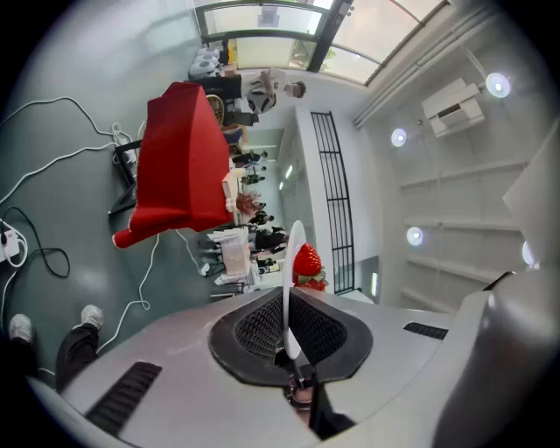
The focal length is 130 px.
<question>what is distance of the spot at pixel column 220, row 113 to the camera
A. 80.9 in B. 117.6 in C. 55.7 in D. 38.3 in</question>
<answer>A</answer>
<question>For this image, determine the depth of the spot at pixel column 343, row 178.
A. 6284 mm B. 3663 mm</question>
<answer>B</answer>
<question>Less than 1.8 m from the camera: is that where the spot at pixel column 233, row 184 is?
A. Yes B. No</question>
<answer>A</answer>
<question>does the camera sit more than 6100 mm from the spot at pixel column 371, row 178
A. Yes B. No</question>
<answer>B</answer>
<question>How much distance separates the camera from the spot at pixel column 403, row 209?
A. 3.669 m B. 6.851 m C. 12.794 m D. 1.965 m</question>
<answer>A</answer>
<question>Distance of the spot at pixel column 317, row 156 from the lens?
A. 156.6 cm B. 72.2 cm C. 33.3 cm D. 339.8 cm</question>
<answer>D</answer>
